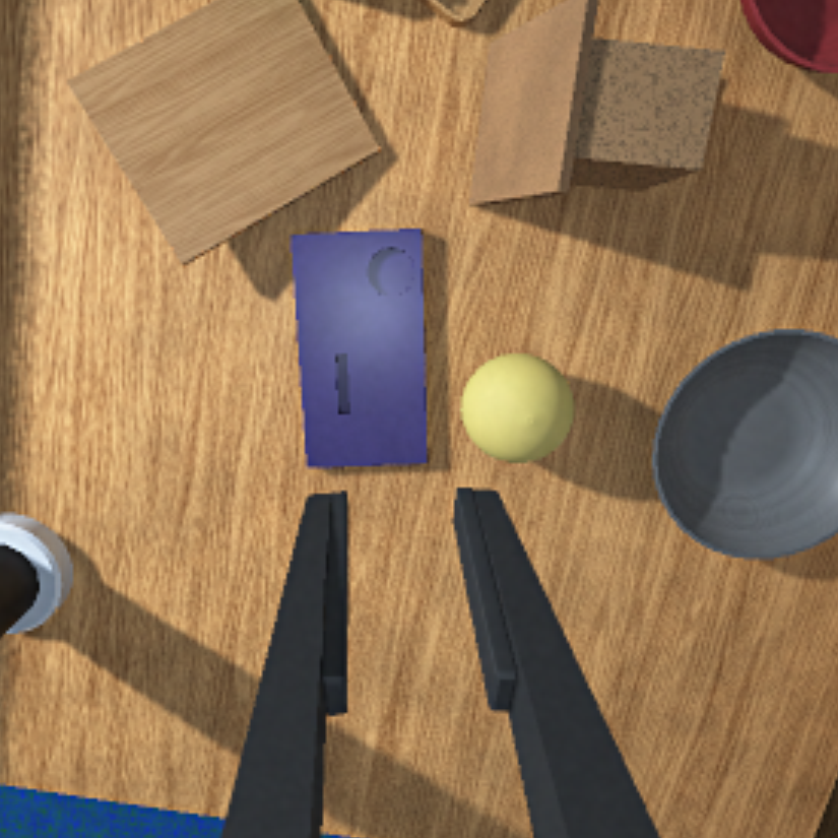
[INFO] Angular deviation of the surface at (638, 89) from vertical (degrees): 90 deg
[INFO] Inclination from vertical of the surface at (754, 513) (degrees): 52 deg
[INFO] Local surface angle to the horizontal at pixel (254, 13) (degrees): 11 deg
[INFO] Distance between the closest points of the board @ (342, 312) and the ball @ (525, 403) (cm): 2.6 cm
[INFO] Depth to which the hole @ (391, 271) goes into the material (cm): 0.5 cm
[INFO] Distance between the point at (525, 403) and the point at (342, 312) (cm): 13.6 cm
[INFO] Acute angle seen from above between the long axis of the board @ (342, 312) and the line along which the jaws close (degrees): 89 deg
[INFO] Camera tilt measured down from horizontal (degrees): 76 deg
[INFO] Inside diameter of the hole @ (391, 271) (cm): 3.2 cm
